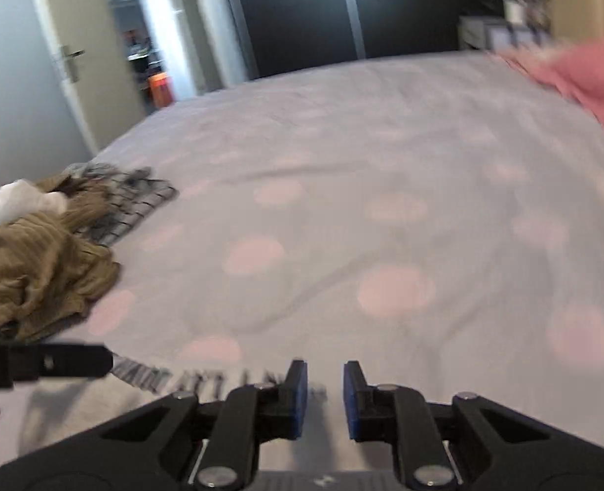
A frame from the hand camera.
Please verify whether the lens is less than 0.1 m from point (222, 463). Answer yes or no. Yes.
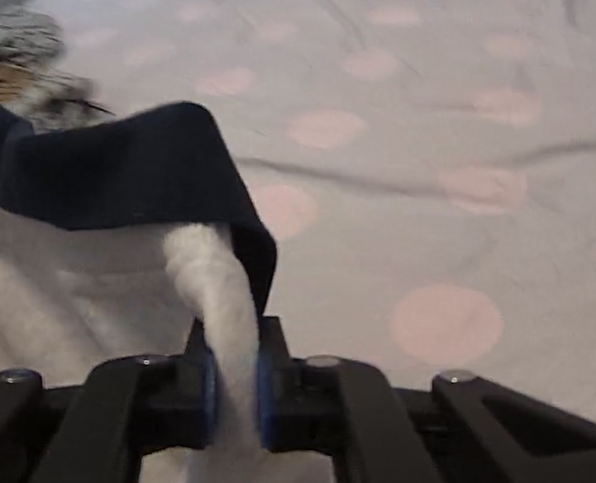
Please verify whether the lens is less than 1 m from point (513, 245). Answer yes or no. Yes.
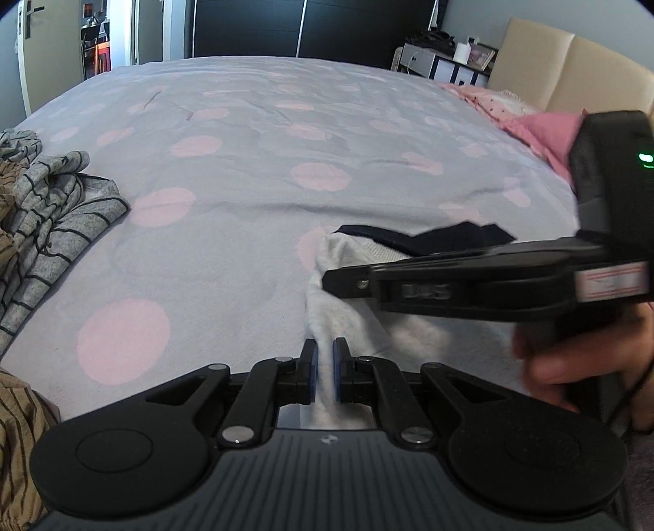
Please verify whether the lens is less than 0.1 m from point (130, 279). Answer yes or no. No.
